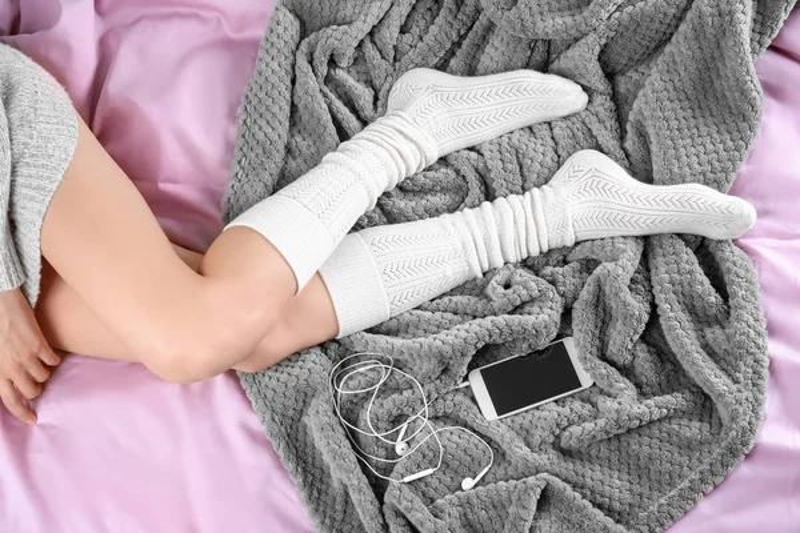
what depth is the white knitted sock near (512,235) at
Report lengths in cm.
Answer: Approximately 156.0 cm.
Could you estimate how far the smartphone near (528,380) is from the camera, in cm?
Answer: Maybe 154.1 cm.
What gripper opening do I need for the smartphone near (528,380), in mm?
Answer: 63 mm or so.
